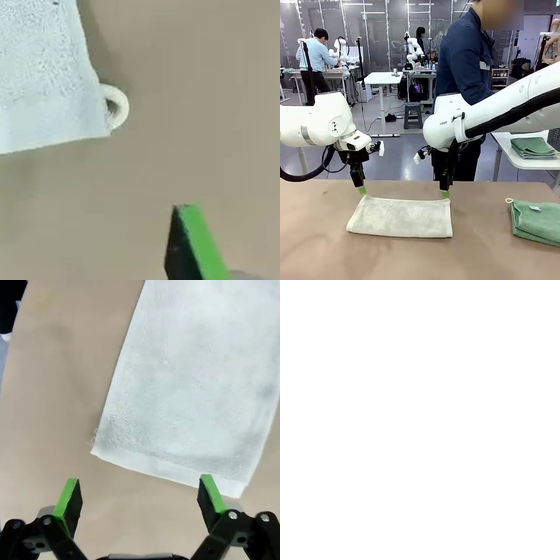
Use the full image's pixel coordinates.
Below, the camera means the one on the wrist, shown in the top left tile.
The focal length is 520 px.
Comparing how far the small loop tag at (115, 108) and point (210, 210) are from the camera, the nearer is the small loop tag at (115, 108).
Of point (17, 226) and point (147, 48), the shallower in depth is point (147, 48).
The z-distance from the camera to point (107, 190) is 0.240 m.
